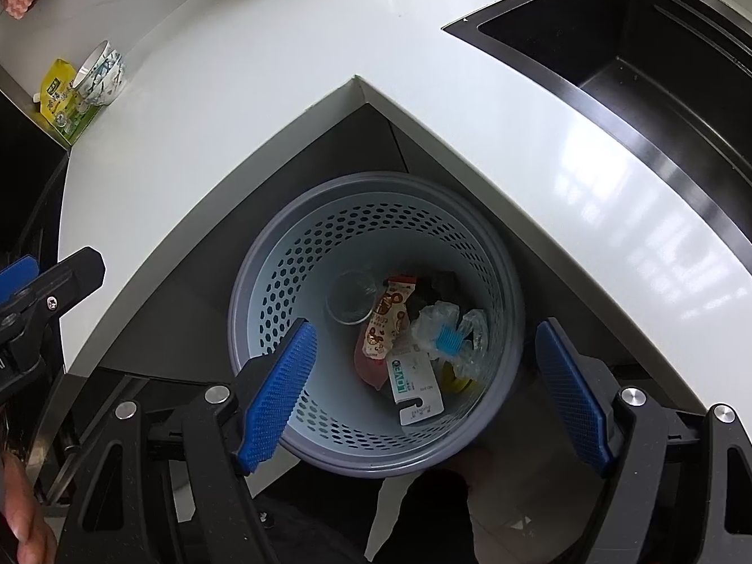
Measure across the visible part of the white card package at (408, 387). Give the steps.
Physical span ≈ 5.5 cm
Edge pixels: (391, 392), (437, 380)
Span in the image = √((437 − 391)² + (392 − 380)²) = 48 px
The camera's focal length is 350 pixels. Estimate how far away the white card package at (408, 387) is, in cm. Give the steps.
Depth = focal length × physical span / span in the image = 350 × 5.5 / 48 = 40.1 cm
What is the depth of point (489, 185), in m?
0.22
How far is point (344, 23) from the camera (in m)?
0.32
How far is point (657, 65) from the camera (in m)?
0.43
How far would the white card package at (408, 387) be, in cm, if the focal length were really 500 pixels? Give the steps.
Depth = focal length × physical span / span in the image = 500 × 5.5 / 48 = 57.3 cm
